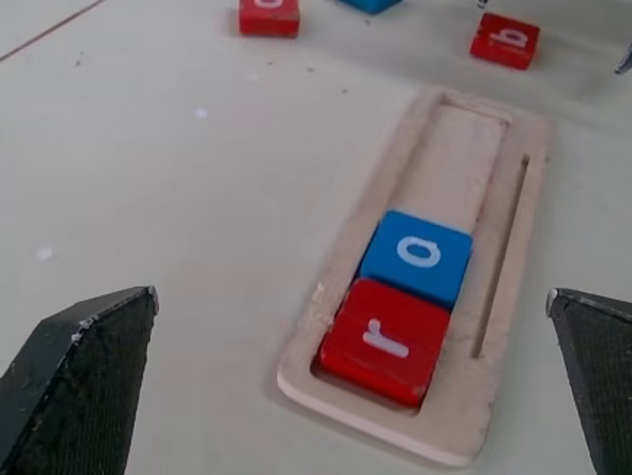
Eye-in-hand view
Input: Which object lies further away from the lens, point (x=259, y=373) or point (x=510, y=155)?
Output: Point (x=510, y=155)
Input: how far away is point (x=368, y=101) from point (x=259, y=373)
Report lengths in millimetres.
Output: ~149 mm
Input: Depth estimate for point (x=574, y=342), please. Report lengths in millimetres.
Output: ~94 mm
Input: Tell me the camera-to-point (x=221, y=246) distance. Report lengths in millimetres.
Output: ~199 mm
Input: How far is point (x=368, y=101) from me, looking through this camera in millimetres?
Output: ~268 mm
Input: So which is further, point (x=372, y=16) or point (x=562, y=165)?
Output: Point (x=372, y=16)
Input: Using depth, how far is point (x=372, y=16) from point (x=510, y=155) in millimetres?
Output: ~131 mm
